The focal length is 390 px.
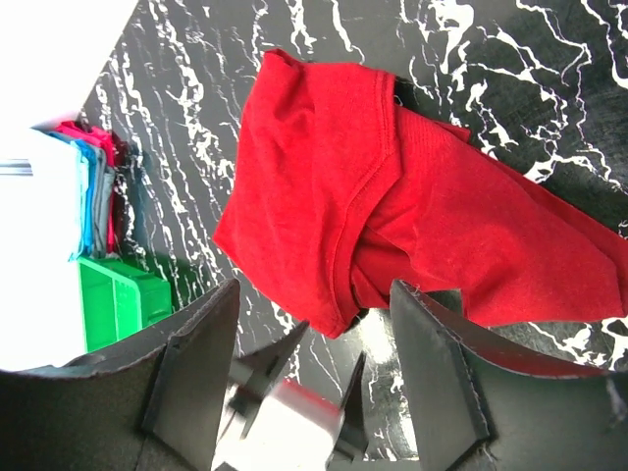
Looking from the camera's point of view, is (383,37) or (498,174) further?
(383,37)

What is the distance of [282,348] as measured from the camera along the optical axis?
315 millimetres

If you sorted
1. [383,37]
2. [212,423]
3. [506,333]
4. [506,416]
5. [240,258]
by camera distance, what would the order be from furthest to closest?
1. [240,258]
2. [383,37]
3. [506,333]
4. [212,423]
5. [506,416]

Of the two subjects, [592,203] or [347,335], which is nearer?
[592,203]

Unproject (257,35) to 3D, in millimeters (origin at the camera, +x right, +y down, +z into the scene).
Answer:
(-68, -231, 433)

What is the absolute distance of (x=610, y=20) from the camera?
0.783 ft

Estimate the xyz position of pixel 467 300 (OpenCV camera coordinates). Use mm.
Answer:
(116, 47, 296)

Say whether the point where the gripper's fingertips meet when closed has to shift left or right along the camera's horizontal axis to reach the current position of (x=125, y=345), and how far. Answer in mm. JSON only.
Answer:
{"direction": "left", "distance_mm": 41}

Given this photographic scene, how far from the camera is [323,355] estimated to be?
43.3cm

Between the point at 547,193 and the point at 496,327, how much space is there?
0.366 feet

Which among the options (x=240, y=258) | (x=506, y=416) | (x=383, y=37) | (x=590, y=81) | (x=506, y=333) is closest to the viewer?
(x=506, y=416)

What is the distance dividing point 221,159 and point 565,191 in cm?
38.9

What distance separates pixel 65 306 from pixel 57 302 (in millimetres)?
17

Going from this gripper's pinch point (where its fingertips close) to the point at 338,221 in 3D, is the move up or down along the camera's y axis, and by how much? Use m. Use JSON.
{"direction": "up", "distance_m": 0.037}

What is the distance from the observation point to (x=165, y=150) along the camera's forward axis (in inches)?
23.08

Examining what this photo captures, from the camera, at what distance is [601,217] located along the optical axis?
0.833 ft

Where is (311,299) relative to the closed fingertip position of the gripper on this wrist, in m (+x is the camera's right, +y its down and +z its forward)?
(-0.005, 0.041, 0.238)

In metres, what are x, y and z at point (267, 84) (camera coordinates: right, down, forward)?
(-0.049, -0.150, 0.371)

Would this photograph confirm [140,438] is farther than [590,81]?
No

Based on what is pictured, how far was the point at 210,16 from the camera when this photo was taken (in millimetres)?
480

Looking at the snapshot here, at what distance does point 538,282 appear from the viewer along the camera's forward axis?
249 millimetres

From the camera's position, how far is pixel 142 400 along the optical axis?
0.227 feet

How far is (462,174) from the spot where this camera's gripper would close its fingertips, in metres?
0.183

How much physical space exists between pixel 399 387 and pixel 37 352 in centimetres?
74.6

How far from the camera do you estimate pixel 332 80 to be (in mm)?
341

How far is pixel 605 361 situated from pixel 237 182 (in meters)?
0.365

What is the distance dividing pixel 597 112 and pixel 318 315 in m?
0.282
